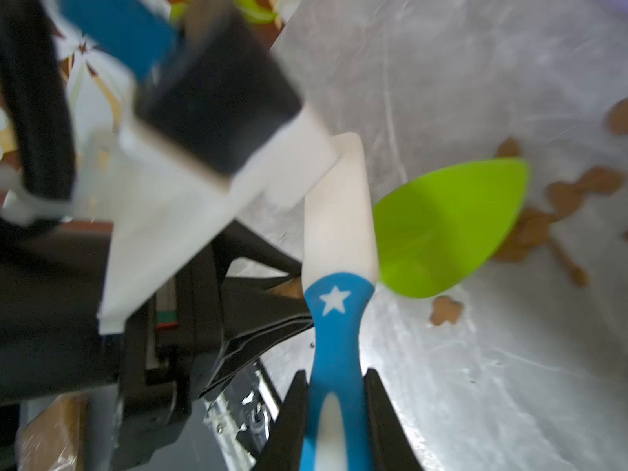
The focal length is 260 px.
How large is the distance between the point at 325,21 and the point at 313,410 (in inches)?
19.53

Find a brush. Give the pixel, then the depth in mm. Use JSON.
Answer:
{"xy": [340, 211], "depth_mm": 125}

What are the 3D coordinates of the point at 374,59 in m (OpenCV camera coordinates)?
(0.080, -0.216, 0.342)

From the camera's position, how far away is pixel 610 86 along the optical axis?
19.8cm

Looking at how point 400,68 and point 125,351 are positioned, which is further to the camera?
point 400,68

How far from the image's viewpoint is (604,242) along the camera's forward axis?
7.03 inches

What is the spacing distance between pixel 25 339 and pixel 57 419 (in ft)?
1.954

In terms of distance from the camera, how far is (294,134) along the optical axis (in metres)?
0.070

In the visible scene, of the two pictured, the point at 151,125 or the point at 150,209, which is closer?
the point at 151,125

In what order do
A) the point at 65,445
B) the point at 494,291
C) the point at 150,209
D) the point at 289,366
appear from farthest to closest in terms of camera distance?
the point at 65,445 → the point at 289,366 → the point at 494,291 → the point at 150,209

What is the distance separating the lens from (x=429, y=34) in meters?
0.304

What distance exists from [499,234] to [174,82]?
0.153 meters

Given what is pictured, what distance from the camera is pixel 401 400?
228mm

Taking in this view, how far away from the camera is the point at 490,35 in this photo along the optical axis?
26.4 cm

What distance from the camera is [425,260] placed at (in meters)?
0.152

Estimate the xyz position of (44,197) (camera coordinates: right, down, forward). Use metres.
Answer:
(-0.066, -0.009, 0.070)

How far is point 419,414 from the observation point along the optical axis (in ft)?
0.714

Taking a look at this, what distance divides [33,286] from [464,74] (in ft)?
1.151
